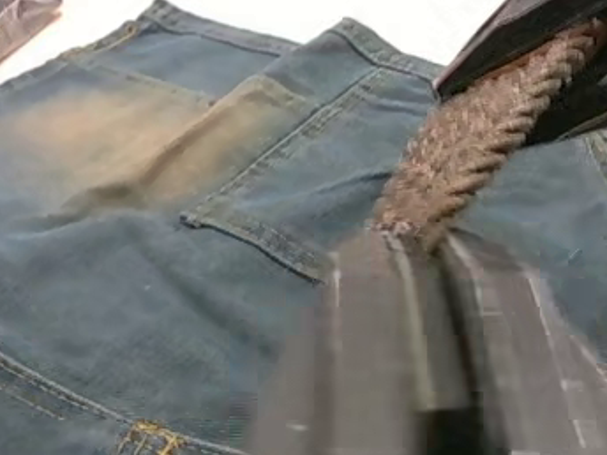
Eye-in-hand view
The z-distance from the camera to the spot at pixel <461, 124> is 12 centimeters.
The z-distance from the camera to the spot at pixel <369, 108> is 36 centimeters.
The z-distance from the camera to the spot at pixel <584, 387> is 6 centimeters.
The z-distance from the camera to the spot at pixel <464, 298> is 7 centimeters.
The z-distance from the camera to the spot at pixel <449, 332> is 7 centimeters.
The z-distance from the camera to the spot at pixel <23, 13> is 53 centimeters.
